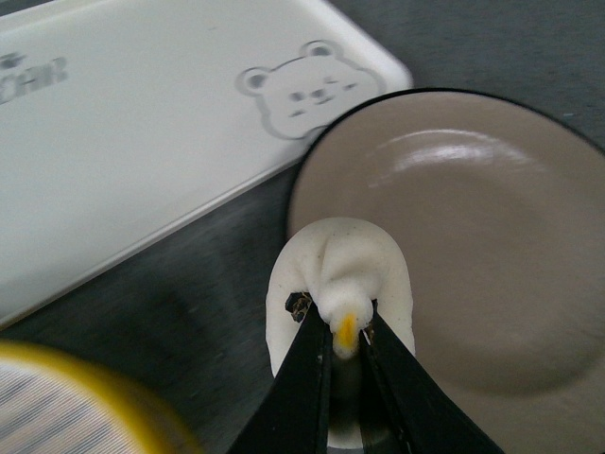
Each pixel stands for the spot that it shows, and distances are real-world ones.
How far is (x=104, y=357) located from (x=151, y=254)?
6.3 cm

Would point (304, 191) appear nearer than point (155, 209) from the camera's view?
Yes

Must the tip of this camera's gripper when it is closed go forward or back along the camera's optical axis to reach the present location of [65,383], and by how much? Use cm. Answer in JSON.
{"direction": "forward", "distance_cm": 4.4}

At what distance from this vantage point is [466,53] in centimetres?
35.5

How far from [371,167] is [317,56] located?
15.8 centimetres

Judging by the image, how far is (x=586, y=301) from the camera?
0.211 meters

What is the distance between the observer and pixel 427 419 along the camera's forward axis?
0.062 m

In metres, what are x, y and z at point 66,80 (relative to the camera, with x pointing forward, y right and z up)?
(0.319, -0.200, 0.130)

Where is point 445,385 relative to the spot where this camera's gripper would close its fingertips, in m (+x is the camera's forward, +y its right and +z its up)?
(0.087, 0.063, -0.055)

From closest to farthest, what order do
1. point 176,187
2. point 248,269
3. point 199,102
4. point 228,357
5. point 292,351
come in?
point 292,351
point 228,357
point 248,269
point 176,187
point 199,102

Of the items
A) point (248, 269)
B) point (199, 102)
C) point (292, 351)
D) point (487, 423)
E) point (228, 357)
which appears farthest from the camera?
point (199, 102)

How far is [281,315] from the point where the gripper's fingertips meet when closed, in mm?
15

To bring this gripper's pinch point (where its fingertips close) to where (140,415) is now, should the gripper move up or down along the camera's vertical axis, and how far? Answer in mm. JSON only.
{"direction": "down", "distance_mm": 48}

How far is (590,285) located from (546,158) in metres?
0.085

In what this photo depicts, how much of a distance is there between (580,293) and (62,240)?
1.024 ft

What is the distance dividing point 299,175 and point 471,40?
0.275 meters

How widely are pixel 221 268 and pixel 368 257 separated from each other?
15.3cm

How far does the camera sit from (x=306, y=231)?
0.345 feet

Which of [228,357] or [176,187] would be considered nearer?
[228,357]

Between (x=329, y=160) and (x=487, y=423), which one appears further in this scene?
(x=329, y=160)

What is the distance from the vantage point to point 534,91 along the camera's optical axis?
33.5 centimetres

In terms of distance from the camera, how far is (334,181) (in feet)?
0.737

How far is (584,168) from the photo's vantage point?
0.238 meters

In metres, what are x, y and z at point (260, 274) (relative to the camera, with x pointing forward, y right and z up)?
(0.231, -0.025, -0.026)

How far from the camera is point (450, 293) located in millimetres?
216

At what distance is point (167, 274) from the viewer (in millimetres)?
228

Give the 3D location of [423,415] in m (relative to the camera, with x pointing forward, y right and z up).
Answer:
(0.062, 0.020, -0.030)
